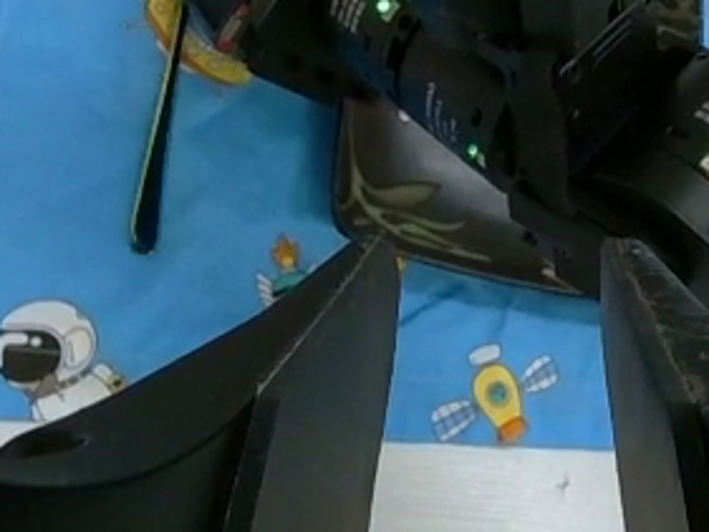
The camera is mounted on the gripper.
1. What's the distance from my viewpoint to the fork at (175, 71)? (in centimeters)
About 43.9 cm.
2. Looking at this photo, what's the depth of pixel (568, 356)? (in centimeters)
About 48.5 cm.
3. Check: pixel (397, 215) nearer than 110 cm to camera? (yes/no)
Yes.
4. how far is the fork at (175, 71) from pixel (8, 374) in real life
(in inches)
About 5.4 in.
